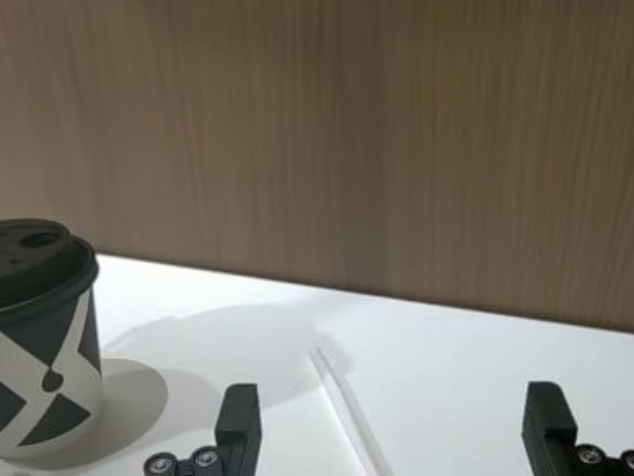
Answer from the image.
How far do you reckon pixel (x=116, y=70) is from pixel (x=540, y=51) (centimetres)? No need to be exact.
About 29 centimetres apart.

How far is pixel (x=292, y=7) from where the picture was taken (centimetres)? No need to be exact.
Approximately 40 centimetres.

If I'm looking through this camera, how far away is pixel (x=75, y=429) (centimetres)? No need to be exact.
It's 34 centimetres away.

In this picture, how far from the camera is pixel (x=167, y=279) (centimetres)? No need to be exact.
51 centimetres, roughly.

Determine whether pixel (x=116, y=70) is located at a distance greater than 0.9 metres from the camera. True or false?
false

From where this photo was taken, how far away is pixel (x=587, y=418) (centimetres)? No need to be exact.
Estimated at 34 centimetres.

